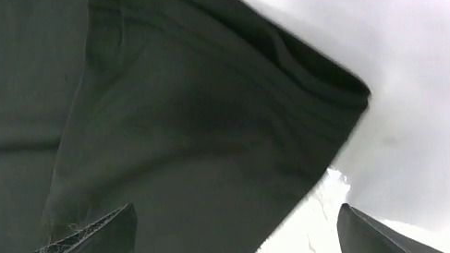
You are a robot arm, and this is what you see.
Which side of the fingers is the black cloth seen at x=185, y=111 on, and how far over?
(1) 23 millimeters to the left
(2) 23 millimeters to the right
1

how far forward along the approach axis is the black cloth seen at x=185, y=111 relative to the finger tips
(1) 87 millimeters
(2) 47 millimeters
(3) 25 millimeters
2

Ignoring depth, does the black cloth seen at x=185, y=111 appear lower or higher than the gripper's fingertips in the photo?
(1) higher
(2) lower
1

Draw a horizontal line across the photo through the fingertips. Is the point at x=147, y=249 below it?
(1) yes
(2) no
1

